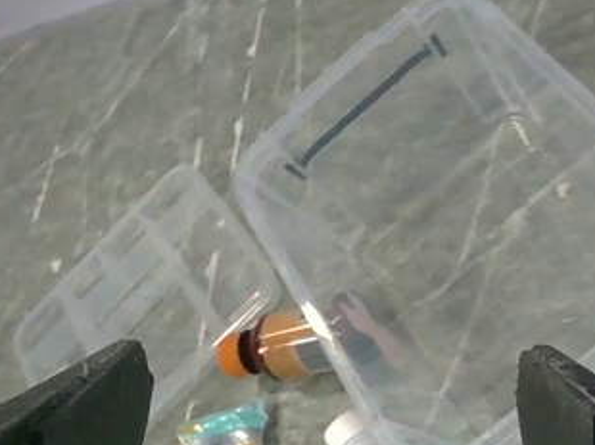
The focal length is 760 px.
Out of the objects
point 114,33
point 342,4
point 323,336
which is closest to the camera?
point 323,336

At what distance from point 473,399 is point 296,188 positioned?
0.161 meters

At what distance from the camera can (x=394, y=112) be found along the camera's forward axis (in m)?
0.471

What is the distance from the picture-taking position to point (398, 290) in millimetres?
477

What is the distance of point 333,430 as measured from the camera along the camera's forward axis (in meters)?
0.422

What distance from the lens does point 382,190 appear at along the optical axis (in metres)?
0.514

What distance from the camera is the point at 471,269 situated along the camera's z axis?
17.88 inches

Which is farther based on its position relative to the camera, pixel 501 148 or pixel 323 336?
pixel 501 148

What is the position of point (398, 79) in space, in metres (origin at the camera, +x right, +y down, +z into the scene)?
(0.059, -0.083, 0.443)

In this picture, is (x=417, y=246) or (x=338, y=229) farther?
(x=338, y=229)

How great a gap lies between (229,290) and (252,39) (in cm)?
22.5

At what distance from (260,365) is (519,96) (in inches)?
9.00

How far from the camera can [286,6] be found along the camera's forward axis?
2.108 feet

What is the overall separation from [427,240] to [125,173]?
1.000 ft

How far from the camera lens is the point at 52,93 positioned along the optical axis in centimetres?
78.3

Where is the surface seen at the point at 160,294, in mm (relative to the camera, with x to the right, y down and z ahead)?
(-105, 56, 590)

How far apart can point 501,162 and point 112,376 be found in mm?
385

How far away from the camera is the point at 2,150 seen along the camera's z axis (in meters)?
0.792

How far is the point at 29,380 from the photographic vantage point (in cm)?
61.1

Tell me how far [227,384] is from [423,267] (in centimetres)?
16.0

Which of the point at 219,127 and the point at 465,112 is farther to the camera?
the point at 219,127

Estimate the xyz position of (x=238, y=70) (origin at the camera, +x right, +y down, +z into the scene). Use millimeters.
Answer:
(-48, -127, 644)

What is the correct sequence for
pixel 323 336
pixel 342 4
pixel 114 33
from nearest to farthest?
1. pixel 323 336
2. pixel 342 4
3. pixel 114 33
